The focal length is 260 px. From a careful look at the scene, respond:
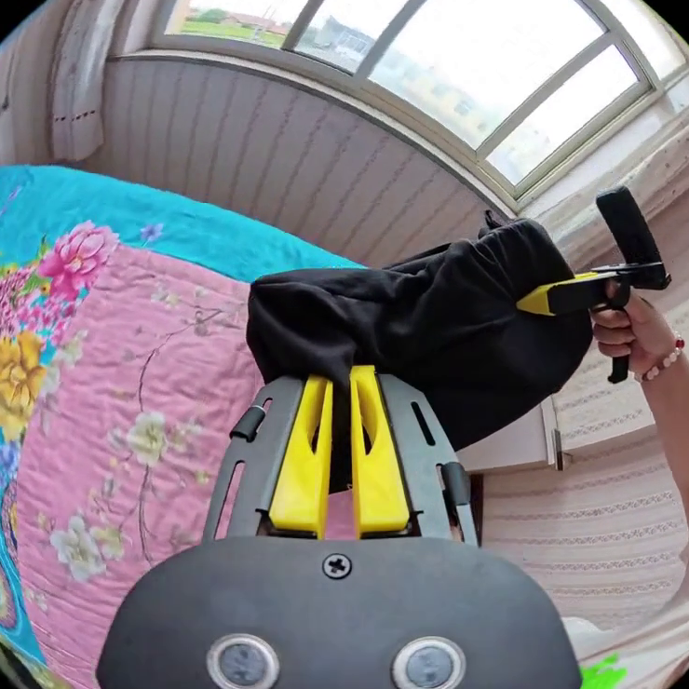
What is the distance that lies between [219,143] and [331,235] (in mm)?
775

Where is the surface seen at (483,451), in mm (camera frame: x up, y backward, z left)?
(-560, -1206, -746)

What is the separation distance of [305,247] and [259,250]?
156 mm

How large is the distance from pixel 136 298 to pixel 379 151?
3.609 feet

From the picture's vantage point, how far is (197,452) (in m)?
0.43

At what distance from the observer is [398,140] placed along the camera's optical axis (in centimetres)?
92.6

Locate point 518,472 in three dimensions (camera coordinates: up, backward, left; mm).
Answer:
(-696, -1147, -967)

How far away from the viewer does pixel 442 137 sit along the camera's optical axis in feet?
3.16

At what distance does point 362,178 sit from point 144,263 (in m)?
1.01

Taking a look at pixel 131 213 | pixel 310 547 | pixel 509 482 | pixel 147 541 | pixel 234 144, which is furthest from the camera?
pixel 509 482

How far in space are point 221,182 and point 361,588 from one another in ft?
5.16

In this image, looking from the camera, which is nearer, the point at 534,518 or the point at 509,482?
the point at 534,518

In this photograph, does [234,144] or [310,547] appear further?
[234,144]

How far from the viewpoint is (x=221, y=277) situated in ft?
2.00

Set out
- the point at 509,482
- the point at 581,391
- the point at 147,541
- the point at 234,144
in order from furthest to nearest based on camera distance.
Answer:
the point at 509,482
the point at 234,144
the point at 581,391
the point at 147,541

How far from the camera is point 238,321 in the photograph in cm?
57.8

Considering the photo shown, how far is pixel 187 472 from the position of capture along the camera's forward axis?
404mm

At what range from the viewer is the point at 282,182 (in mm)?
1155

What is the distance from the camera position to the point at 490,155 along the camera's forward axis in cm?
103.8

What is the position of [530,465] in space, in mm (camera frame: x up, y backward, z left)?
(-570, -986, -902)

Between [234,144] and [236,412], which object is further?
[234,144]

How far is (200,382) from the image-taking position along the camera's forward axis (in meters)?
0.48

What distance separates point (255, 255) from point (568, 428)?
1.39 metres
